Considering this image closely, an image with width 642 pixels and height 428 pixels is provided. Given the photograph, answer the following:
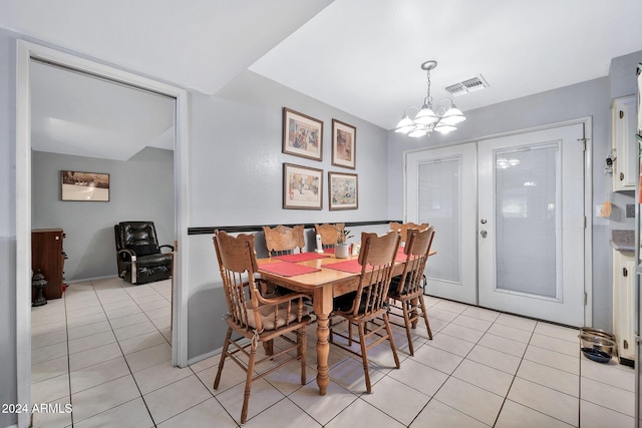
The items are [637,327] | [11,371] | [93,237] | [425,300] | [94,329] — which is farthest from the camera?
[93,237]

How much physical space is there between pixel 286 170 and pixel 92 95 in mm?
2039

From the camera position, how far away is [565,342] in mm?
2453

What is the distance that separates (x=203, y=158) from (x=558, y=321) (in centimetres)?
395

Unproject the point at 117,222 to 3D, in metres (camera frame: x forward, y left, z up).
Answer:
(5.20, 4.02, -0.16)

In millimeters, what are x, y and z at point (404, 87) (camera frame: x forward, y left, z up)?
(2889, -919, 1387)

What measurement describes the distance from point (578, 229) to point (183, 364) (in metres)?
3.96

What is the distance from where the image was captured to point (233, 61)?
181 centimetres

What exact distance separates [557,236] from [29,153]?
4.51 meters

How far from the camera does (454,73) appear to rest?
257 centimetres

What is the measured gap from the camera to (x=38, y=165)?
175 inches

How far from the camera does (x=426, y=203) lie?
12.8 feet

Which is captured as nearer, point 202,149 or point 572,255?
point 202,149

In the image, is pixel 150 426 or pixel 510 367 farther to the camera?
pixel 510 367

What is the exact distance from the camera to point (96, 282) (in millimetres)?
4723

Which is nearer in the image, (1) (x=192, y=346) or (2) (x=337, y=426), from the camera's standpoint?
(2) (x=337, y=426)

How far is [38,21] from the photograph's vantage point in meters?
1.40

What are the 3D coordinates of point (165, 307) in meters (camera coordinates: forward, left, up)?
(3.42, 2.03, -1.21)

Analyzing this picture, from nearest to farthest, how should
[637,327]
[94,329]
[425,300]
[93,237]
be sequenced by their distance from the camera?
1. [637,327]
2. [94,329]
3. [425,300]
4. [93,237]

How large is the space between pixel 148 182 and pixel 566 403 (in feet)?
22.0

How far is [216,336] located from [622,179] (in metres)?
3.69

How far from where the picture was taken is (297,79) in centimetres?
271

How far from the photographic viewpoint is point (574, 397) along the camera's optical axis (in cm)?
171
